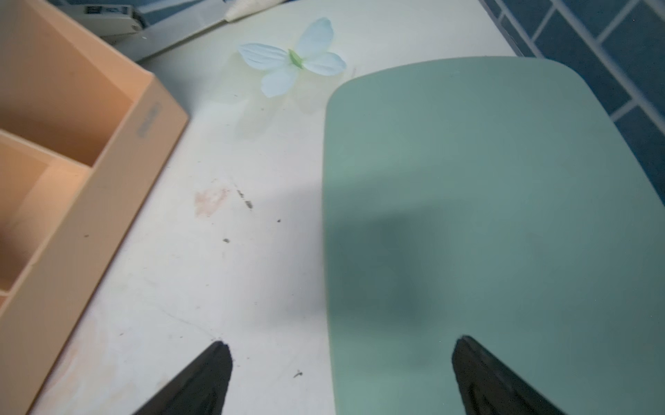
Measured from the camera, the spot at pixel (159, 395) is 67 mm away.
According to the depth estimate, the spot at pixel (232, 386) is 158 mm from the camera.
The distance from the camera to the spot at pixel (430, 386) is 150 mm.
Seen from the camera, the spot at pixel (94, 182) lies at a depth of 170 mm.
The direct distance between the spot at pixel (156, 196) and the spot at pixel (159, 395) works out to 194 mm.
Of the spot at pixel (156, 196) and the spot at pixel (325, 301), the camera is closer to the spot at pixel (325, 301).
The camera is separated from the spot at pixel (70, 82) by 193 mm.
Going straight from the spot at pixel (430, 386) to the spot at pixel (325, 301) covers 84 mm.
